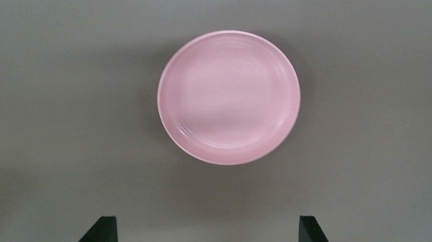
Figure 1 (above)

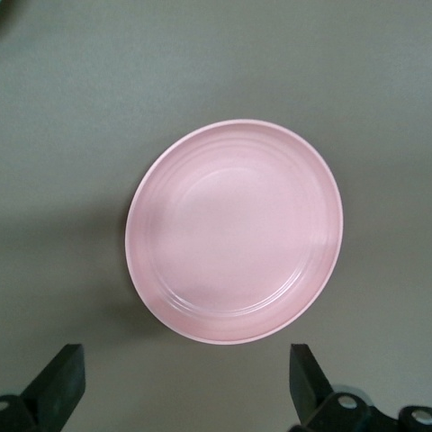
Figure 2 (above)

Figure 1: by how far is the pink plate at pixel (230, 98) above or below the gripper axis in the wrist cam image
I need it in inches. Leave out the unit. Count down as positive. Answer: -1.9
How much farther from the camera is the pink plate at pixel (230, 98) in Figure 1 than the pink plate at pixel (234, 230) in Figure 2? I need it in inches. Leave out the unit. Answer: 5.1
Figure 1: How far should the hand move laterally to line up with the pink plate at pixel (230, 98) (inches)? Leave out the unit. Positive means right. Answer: 0.5
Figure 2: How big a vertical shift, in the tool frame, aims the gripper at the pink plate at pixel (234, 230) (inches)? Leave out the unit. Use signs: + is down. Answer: -1.5
